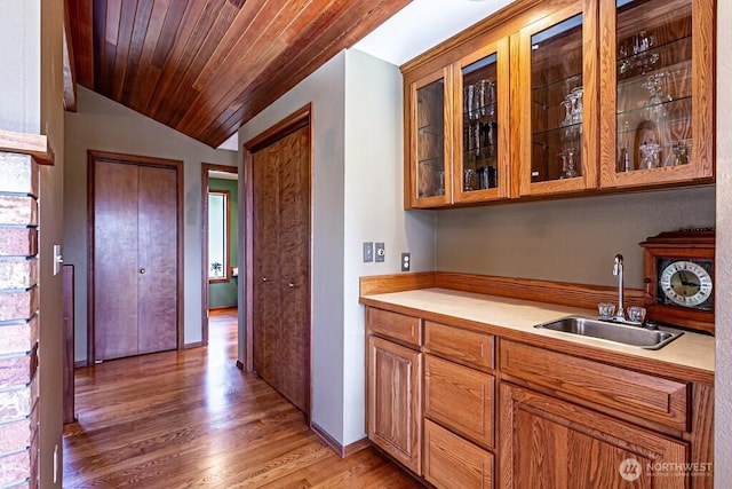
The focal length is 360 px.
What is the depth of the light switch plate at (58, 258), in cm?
152.1
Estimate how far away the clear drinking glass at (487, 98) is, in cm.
189.2
